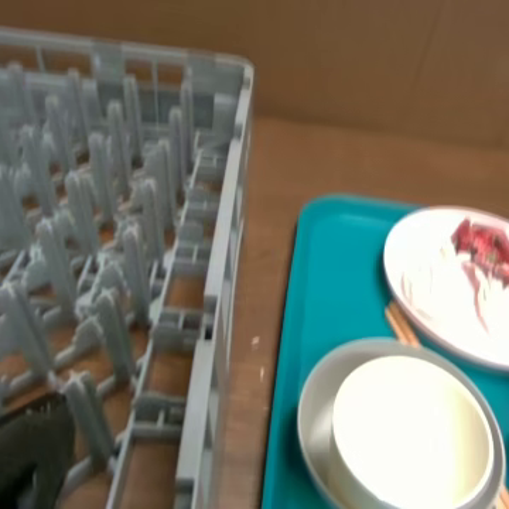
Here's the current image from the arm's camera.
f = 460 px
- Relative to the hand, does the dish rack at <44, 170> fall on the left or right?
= left
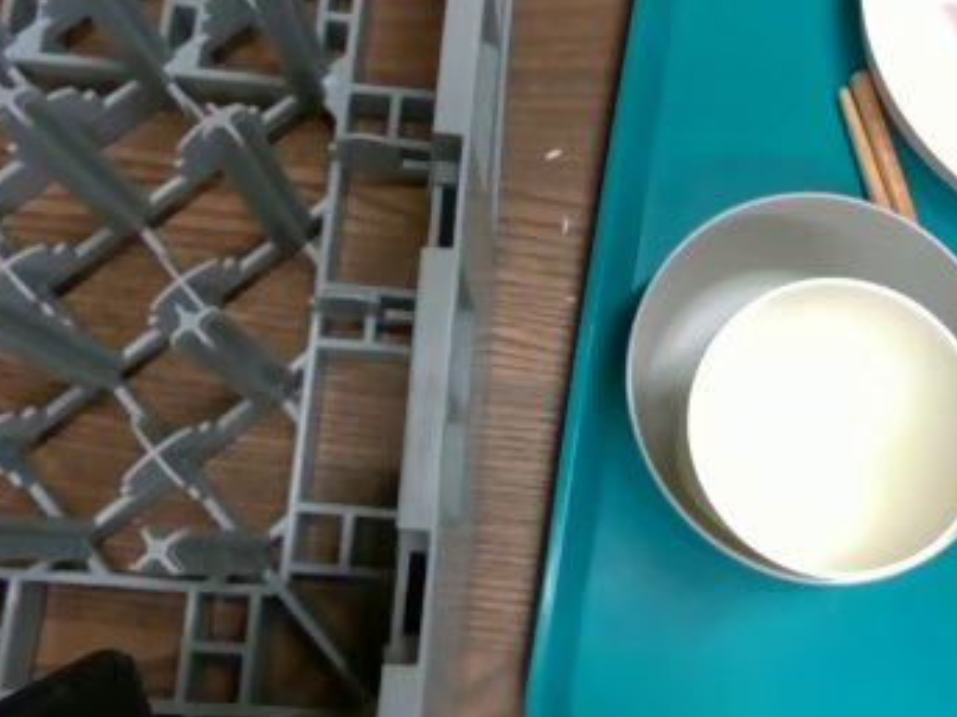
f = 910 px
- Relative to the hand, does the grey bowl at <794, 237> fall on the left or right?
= right
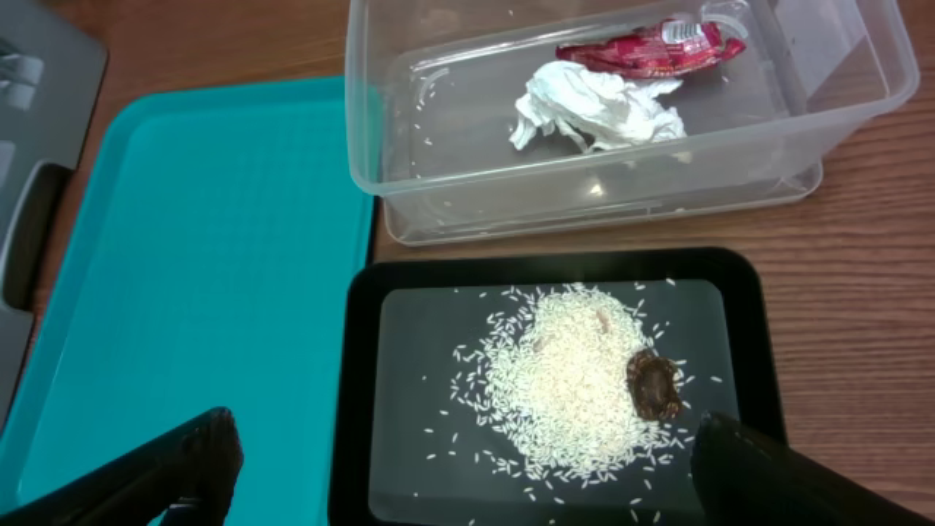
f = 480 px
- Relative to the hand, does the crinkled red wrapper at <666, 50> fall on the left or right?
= right
